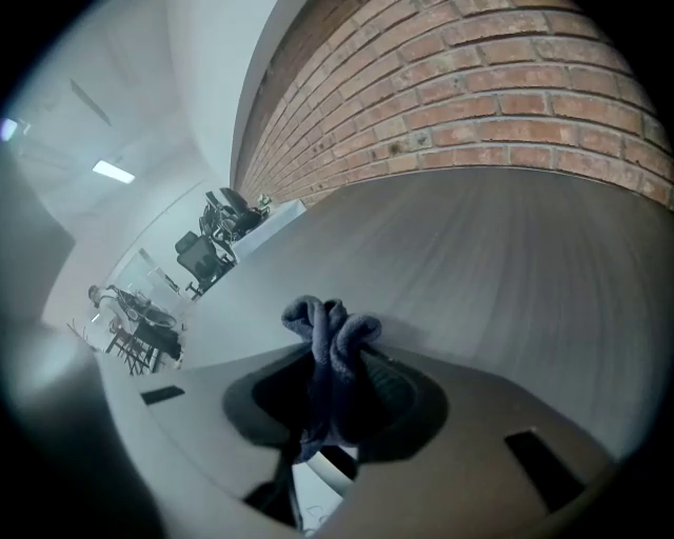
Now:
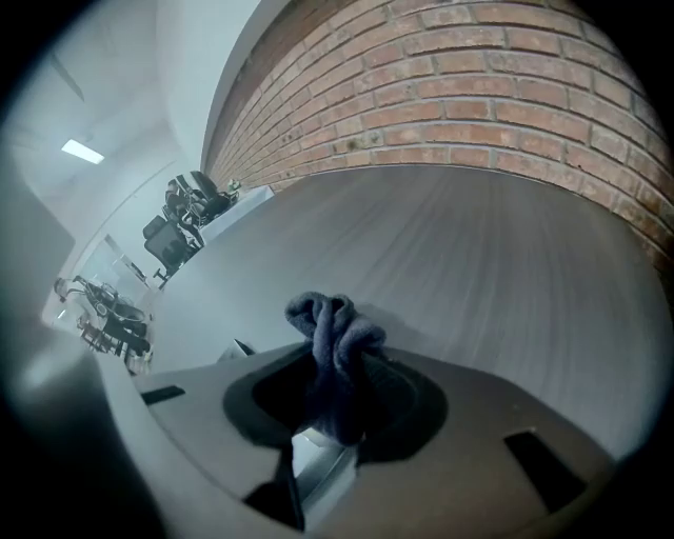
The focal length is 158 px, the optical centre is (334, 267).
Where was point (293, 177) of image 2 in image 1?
[326, 188]
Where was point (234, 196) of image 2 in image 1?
[265, 211]
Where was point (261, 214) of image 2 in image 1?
[299, 229]
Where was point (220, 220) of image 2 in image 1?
[252, 236]
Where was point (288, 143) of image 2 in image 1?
[319, 153]
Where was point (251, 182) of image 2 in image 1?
[281, 197]
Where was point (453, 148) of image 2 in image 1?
[512, 148]
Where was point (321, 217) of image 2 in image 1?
[382, 233]
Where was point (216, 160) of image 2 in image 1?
[245, 176]
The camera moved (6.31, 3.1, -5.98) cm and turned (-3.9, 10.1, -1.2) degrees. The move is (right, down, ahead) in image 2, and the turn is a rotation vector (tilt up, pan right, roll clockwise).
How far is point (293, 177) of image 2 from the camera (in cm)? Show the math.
Match in image 1: (326, 188)
Lens distortion: too large to triangulate
Estimated depth: about 82.3 cm
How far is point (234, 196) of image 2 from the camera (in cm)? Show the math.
Match in image 1: (265, 211)
Lens distortion: too large to triangulate
Estimated depth: about 101.5 cm
